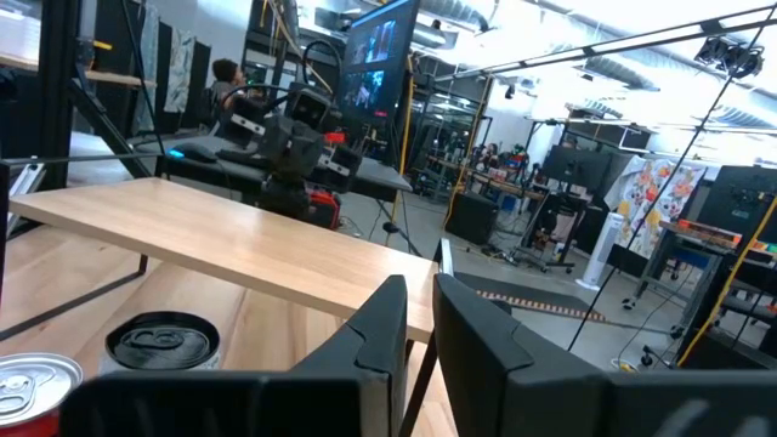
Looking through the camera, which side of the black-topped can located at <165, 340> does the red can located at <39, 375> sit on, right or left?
left
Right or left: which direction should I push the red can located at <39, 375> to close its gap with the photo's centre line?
right
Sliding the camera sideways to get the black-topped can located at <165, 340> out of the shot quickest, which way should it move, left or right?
right
